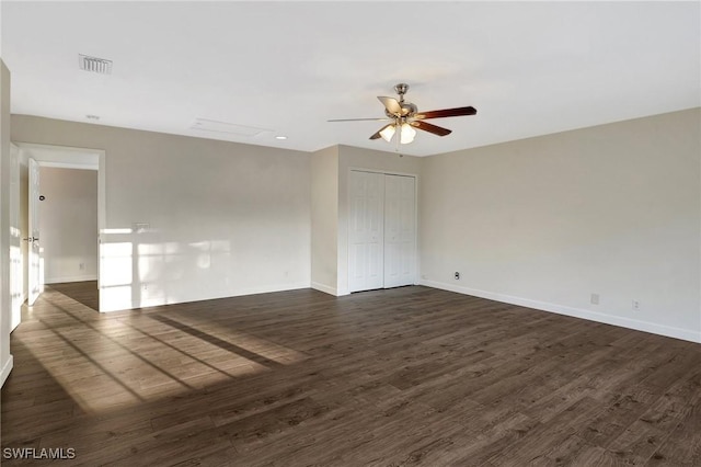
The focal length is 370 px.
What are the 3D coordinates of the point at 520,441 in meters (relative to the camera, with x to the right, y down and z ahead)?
(1.01, 1.22, 2.17)

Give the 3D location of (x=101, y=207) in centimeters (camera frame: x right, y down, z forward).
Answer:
(-336, -35, 495)

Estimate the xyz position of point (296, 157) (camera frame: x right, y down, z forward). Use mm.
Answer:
(-969, -1360, 6570)

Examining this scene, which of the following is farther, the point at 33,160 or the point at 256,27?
the point at 33,160

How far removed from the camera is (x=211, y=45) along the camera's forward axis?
2.64 meters

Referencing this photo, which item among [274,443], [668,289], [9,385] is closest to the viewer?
[274,443]

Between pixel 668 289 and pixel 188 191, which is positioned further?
pixel 188 191

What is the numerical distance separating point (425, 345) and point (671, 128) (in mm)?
3688

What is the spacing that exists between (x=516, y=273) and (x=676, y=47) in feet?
11.9

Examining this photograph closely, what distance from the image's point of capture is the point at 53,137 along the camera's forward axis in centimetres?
463

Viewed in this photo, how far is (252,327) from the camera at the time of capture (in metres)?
4.39

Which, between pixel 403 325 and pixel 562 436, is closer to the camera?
pixel 562 436

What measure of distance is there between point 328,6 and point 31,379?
3.53 metres

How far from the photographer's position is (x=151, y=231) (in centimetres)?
529

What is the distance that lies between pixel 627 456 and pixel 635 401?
80cm

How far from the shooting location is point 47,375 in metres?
2.99

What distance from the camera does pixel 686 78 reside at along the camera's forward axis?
319cm

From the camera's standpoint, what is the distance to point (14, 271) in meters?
3.83

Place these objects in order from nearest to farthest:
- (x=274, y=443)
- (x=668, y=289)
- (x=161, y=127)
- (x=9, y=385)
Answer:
1. (x=274, y=443)
2. (x=9, y=385)
3. (x=668, y=289)
4. (x=161, y=127)

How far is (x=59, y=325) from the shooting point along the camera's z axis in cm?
440

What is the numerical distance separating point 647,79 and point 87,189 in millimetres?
9067

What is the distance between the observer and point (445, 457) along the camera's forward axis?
6.59ft

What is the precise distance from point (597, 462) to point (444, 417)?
840 millimetres
